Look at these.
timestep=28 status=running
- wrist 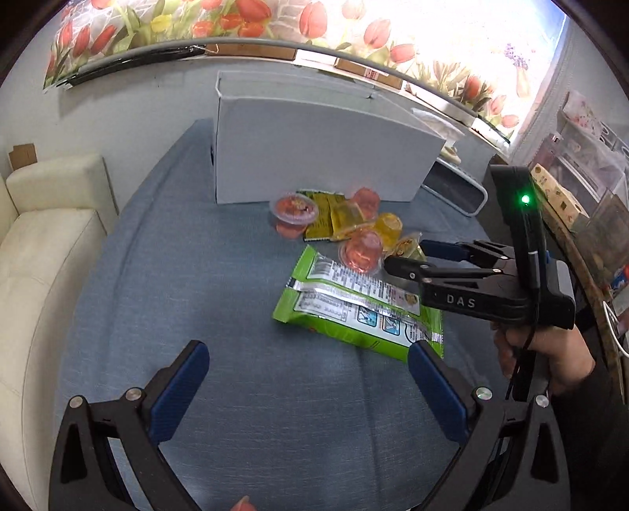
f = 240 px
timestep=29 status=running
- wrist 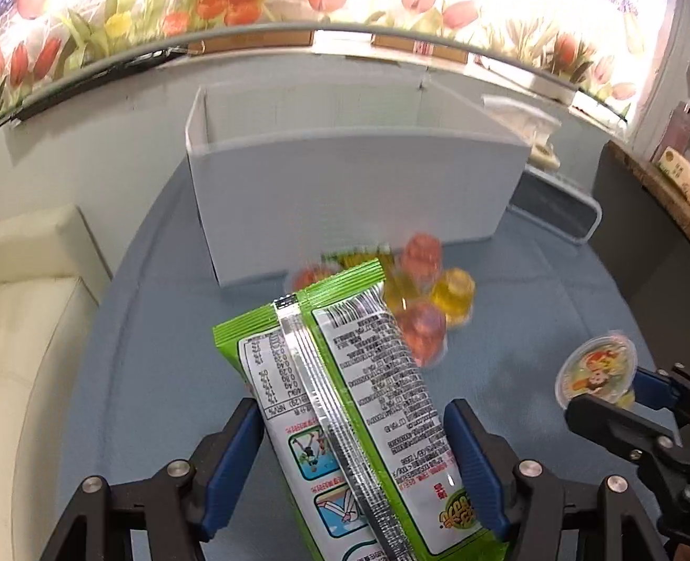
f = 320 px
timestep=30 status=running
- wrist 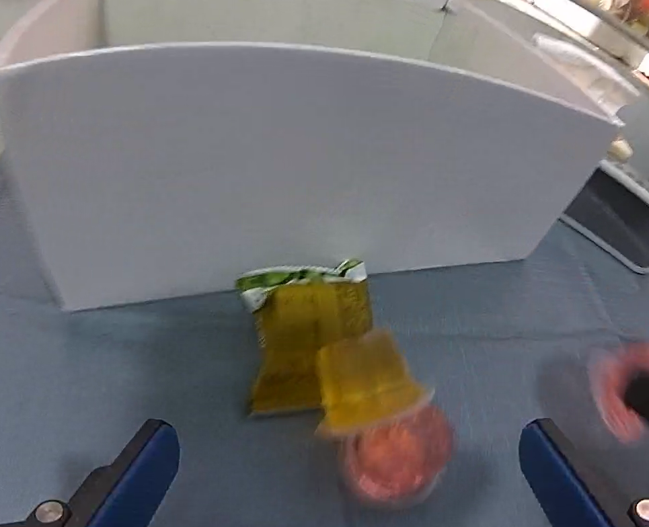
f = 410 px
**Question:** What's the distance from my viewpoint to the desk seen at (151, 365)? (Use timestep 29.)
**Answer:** The desk seen at (151, 365) sits about 19.9 cm away.

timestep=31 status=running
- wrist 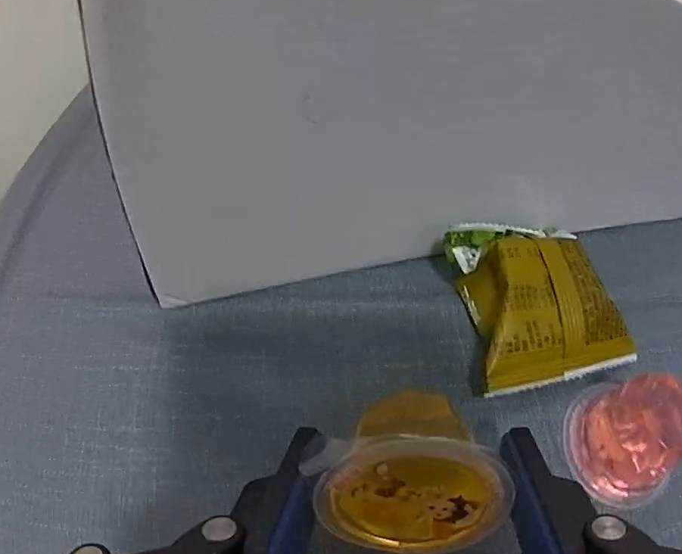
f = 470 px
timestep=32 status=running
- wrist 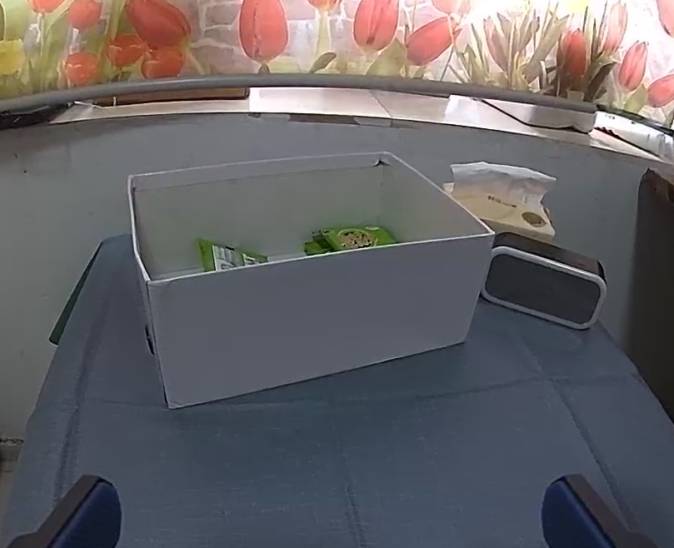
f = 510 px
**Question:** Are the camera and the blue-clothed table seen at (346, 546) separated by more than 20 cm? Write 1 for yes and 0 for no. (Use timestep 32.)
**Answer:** 1

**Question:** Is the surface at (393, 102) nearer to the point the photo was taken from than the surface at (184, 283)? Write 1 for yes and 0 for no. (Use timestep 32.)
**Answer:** 0

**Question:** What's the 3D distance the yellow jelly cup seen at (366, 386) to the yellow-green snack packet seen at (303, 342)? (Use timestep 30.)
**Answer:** I'd say 3.3 cm.

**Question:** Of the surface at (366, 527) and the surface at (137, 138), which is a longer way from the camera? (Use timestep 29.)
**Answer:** That's the surface at (137, 138).

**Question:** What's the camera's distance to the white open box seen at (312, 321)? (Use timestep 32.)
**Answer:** About 39.2 cm.

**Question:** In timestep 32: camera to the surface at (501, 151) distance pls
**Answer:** Close to 73.2 cm.

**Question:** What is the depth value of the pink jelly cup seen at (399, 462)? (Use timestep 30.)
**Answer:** The pink jelly cup seen at (399, 462) sits about 13.8 cm away.

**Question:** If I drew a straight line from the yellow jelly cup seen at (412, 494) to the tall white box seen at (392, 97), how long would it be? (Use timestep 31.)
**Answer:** About 10.0 cm.

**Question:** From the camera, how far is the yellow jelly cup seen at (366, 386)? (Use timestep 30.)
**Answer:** It's roughly 14.2 cm from the lens.

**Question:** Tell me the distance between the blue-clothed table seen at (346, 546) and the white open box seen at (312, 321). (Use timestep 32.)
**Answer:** Around 17.0 cm.

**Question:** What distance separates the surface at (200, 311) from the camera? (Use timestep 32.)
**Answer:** The camera is 34.5 cm from the surface at (200, 311).

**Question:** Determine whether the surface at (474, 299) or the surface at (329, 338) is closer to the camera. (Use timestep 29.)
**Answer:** The surface at (329, 338) is nearer the lens.

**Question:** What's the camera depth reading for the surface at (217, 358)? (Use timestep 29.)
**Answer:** About 21.0 cm from the camera.

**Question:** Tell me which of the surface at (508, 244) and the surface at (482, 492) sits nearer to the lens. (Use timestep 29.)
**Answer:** I'd say the surface at (482, 492).

